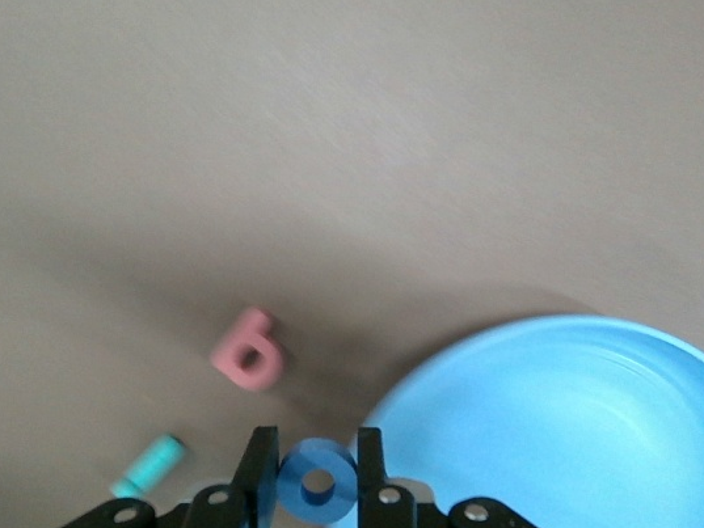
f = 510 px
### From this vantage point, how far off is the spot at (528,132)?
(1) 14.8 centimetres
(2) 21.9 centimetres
(2)

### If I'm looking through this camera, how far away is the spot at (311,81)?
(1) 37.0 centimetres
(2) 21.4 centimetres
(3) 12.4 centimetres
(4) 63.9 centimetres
(2)

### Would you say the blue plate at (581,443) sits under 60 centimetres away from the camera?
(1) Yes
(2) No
(1)

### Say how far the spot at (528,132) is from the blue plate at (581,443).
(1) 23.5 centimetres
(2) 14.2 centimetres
(2)

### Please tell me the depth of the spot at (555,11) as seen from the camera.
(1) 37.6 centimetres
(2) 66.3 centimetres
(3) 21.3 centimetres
(3)

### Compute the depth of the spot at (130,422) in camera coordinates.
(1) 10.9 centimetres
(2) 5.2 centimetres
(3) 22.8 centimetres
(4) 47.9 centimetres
(3)

